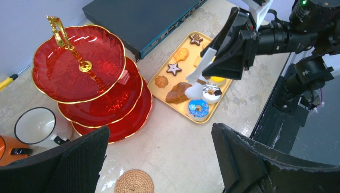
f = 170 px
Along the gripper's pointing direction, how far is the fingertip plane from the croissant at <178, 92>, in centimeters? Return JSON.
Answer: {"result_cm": 29.0}
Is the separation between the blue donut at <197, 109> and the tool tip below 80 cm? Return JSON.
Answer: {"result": true}
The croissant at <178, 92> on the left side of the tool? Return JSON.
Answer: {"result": false}
